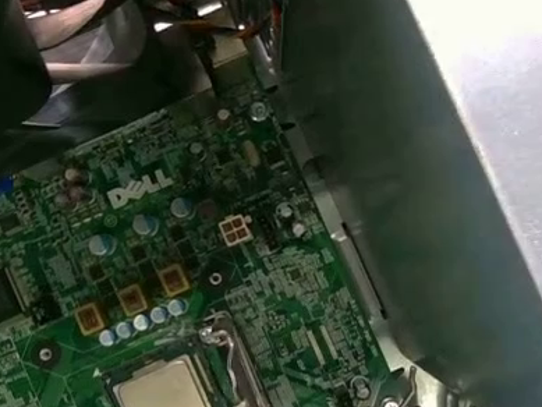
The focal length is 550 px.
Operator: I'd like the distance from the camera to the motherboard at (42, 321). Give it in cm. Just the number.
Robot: 21.8
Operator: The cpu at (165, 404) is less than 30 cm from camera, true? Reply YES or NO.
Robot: YES
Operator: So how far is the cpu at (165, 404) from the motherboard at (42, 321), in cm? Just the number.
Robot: 5.9
